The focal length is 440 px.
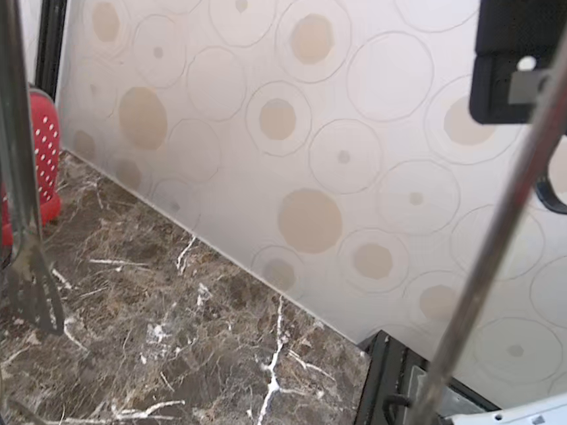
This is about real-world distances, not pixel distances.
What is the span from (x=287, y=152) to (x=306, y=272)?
193mm

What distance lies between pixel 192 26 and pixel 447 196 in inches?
17.09

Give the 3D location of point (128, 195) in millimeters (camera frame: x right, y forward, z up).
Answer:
(-269, 730, 27)

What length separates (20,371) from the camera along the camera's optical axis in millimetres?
412

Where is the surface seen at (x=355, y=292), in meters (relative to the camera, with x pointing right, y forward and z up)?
(0.107, 0.747, -0.125)

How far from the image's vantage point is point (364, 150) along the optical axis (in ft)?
2.19

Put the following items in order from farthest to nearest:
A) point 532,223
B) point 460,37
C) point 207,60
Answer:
point 207,60, point 532,223, point 460,37

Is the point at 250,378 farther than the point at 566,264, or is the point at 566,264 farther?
the point at 566,264

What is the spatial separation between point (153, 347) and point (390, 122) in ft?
1.37

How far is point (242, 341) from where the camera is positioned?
593 mm

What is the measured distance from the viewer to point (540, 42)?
5.61 inches

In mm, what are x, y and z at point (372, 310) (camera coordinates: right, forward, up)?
(134, 749, -151)

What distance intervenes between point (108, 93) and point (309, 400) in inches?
23.17

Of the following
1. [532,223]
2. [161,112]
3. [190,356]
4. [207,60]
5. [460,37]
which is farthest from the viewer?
[161,112]

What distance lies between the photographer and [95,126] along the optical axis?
0.81 metres

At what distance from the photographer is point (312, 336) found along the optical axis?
667mm

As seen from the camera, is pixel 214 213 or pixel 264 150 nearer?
pixel 264 150

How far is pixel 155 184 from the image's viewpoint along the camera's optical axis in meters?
0.81

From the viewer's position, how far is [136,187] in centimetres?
82.1

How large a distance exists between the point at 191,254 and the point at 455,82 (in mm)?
414

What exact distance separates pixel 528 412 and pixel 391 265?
0.32 m

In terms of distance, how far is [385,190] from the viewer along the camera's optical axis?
2.225 feet

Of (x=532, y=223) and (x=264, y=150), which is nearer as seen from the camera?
(x=532, y=223)
